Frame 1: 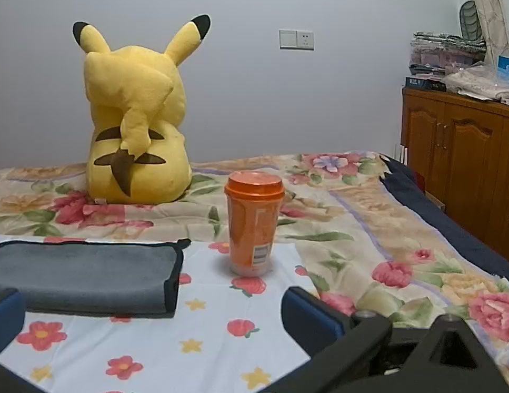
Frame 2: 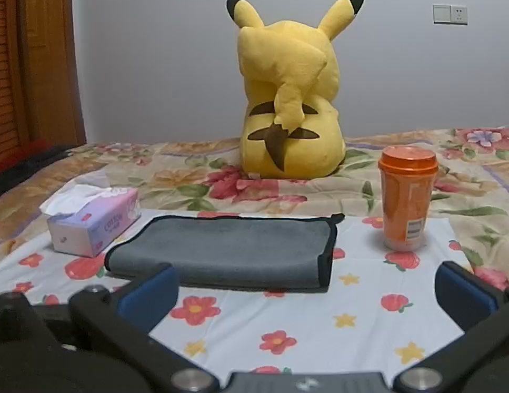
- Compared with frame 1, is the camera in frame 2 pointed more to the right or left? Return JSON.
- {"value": "left"}
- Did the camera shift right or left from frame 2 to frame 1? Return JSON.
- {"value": "right"}
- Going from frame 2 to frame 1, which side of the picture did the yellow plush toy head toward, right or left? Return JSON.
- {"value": "left"}
